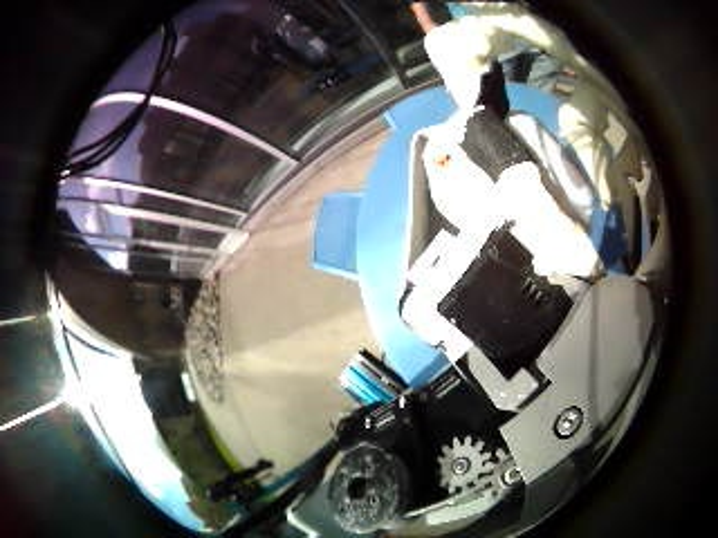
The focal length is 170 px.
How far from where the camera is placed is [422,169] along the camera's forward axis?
28.9 centimetres

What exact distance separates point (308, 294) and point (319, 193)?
1.010 metres

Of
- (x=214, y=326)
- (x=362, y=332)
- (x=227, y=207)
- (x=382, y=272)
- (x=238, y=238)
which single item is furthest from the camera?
(x=214, y=326)

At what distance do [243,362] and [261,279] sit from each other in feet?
5.845

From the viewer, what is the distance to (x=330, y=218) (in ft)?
3.091

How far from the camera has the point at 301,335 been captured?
163.5 centimetres

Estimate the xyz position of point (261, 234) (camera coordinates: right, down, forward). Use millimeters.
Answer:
(-1362, -435, 2174)

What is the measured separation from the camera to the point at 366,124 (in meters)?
1.210

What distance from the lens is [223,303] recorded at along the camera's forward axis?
117.25 inches

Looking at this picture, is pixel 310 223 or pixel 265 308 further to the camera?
pixel 265 308

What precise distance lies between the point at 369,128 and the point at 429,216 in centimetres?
142.1

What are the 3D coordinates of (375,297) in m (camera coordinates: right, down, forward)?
(0.045, 0.084, 0.440)

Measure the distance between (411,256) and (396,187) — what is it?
0.849ft

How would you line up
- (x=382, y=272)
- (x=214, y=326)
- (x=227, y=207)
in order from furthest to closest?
(x=214, y=326) > (x=227, y=207) > (x=382, y=272)

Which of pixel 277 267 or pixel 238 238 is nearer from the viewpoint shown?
pixel 277 267

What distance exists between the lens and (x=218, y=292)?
10.336 feet

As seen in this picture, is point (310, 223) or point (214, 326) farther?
point (214, 326)

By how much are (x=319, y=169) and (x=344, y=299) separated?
4.393 ft

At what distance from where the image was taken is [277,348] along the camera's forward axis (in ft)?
6.097

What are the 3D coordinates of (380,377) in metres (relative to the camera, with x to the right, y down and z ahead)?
(0.067, 0.349, 0.465)

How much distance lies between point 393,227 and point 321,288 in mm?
1213

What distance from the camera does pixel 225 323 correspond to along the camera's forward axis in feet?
9.535

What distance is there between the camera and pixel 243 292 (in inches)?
94.45
